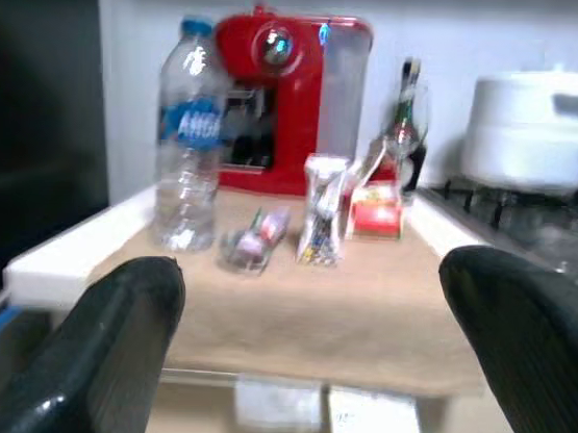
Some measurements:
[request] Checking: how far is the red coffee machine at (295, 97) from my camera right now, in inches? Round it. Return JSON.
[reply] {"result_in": 25}
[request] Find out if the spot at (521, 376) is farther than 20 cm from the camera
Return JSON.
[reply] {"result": false}
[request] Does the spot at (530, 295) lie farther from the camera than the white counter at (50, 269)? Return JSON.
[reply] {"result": false}
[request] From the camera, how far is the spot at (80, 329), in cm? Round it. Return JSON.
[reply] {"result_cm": 6}
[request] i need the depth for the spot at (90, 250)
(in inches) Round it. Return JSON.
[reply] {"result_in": 16}
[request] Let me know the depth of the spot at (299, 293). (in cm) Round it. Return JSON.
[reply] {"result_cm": 34}
